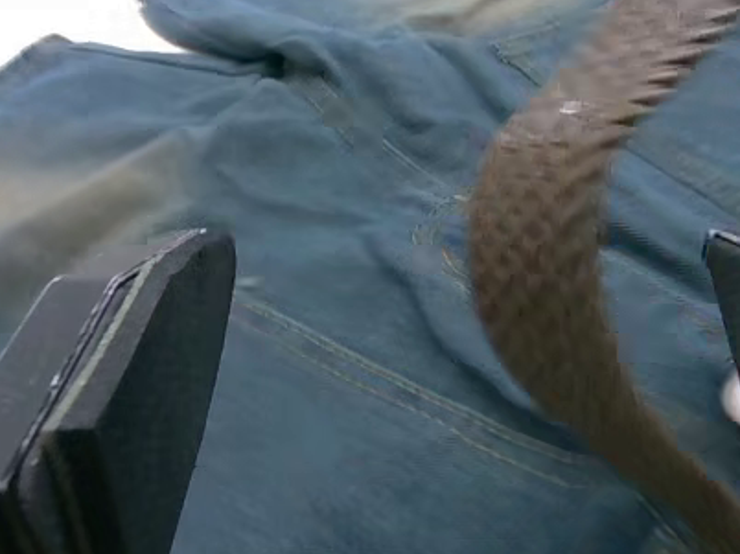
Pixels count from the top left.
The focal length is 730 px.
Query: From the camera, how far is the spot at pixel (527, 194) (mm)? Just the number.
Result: 95
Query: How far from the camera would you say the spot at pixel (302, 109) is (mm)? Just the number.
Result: 333
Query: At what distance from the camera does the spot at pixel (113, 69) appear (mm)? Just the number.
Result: 402
